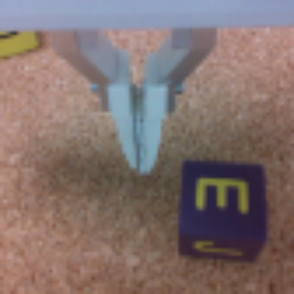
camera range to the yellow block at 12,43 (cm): 24.5
